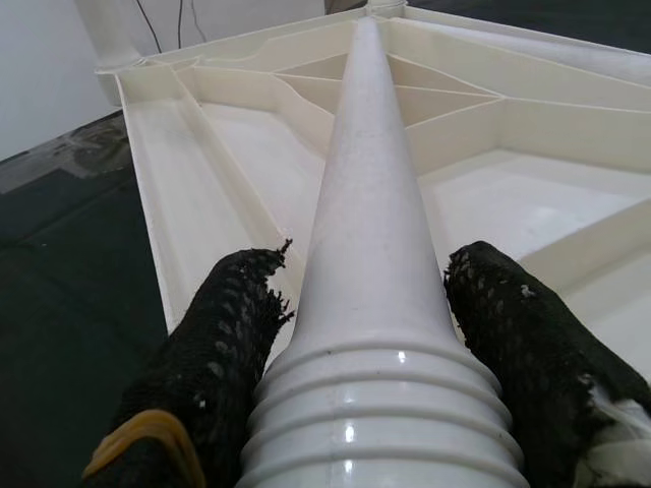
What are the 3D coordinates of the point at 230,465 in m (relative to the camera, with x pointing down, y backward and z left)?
(0.033, -0.060, 0.014)

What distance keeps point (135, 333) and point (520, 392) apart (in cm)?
16.9

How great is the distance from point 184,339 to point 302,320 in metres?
0.027

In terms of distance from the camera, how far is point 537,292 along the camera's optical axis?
0.229 feet

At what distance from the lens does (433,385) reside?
0.061 meters

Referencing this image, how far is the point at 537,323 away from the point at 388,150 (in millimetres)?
83

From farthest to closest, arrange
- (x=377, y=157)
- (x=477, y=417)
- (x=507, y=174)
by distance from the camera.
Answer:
(x=507, y=174) > (x=377, y=157) > (x=477, y=417)

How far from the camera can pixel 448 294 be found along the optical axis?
9.1 cm

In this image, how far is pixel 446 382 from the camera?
0.061 meters

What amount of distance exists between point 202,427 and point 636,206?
0.144 meters

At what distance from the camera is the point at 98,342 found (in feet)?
0.609

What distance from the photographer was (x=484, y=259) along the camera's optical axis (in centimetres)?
8.3

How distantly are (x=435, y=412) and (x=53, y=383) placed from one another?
17.6 centimetres

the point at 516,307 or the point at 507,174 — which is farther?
the point at 507,174

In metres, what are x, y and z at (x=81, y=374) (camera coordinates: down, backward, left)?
(0.057, -0.173, 0.102)

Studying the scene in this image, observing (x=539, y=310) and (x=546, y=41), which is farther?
(x=546, y=41)

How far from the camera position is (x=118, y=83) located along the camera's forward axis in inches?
14.76

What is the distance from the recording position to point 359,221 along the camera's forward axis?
0.103m

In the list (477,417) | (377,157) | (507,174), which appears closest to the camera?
(477,417)

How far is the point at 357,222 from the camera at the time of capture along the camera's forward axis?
4.03 inches

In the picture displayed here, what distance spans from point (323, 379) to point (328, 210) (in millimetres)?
59

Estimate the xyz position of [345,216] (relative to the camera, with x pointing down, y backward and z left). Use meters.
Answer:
(-0.006, -0.107, -0.006)

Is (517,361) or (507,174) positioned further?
(507,174)
